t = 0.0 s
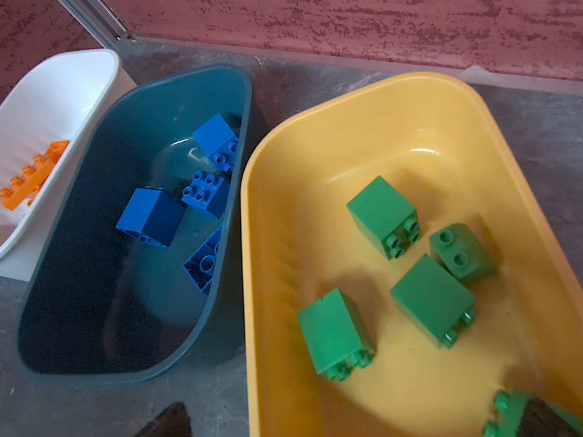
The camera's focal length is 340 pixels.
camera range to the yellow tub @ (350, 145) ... 264 mm.
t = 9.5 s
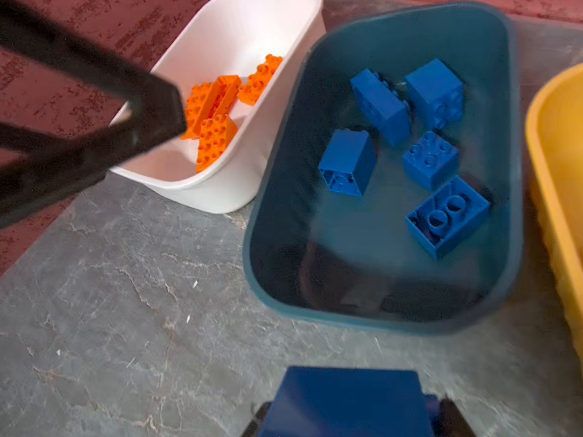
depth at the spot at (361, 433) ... 69 mm.
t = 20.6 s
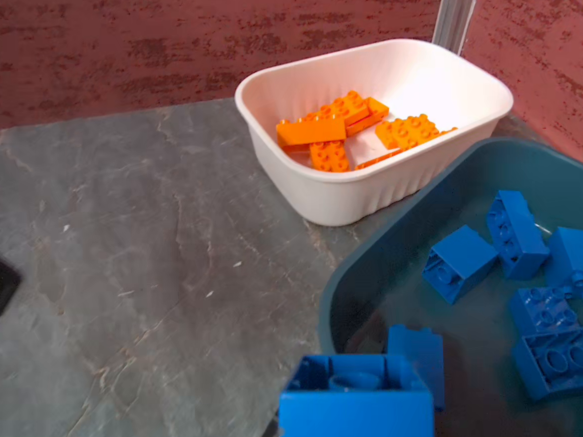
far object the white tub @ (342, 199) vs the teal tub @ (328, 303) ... The white tub.
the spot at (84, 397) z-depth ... 218 mm.
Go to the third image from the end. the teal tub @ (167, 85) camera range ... 341 mm.
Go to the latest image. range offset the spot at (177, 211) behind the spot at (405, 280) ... 70 mm.
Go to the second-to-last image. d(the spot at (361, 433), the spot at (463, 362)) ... 162 mm.
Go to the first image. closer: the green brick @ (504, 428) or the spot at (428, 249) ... The green brick @ (504, 428).
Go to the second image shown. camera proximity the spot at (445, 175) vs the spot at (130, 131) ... The spot at (130, 131).
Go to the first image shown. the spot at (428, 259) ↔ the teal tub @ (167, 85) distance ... 279 mm.
